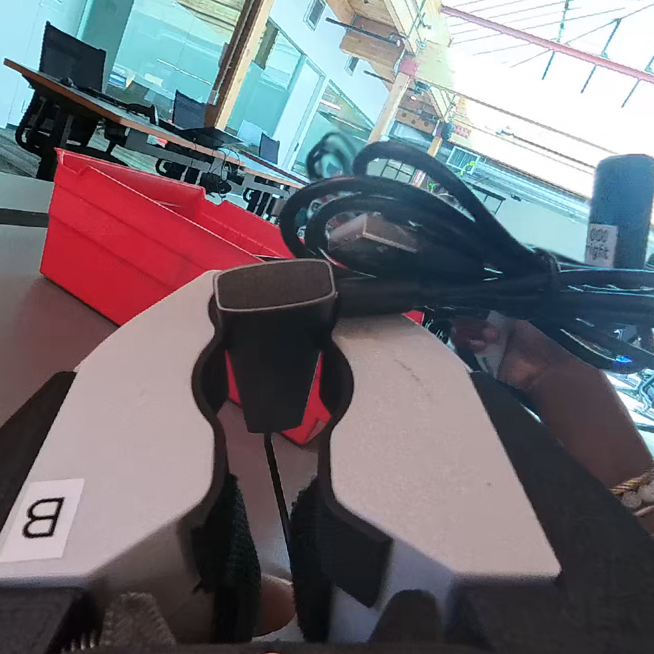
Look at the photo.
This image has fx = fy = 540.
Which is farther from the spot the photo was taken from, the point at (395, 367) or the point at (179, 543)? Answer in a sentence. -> Comparing the point at (179, 543) and the point at (395, 367), the more distant object is the point at (395, 367).
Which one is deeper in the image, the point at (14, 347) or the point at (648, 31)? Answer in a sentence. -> As for the point at (648, 31) and the point at (14, 347), the farther away is the point at (648, 31).
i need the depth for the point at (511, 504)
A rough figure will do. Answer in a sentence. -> The range from the camera to the point at (511, 504) is 7 cm.
